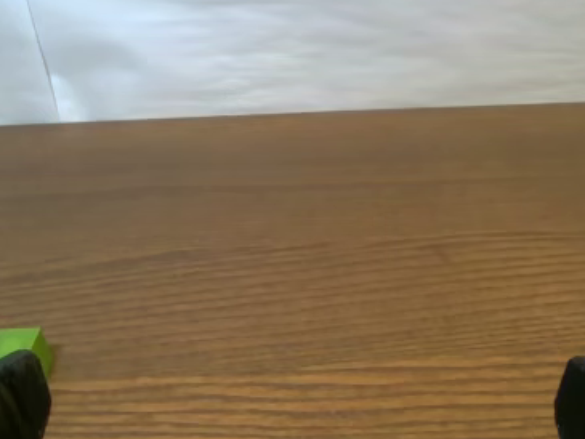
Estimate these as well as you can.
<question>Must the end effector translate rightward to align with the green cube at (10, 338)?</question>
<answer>no</answer>
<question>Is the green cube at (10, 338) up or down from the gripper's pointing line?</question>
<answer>down</answer>
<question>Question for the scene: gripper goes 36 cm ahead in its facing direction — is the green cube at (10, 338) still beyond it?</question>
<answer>no</answer>
